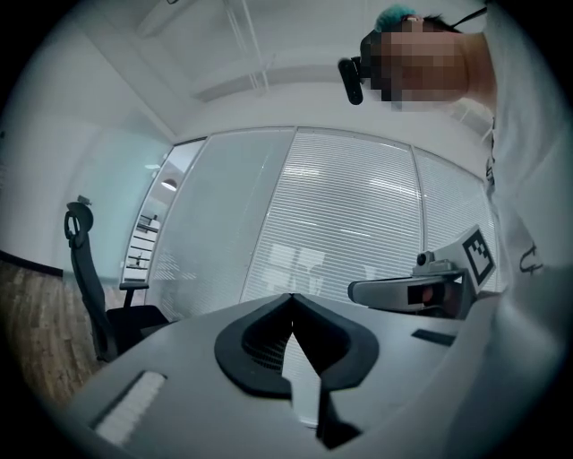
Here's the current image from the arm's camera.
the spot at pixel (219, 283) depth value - 34.0 inches
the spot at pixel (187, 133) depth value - 64.2 inches
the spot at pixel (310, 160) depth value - 39.9 inches
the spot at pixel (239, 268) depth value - 34.1 inches
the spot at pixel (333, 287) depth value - 28.5 inches
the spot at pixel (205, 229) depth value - 40.2 inches
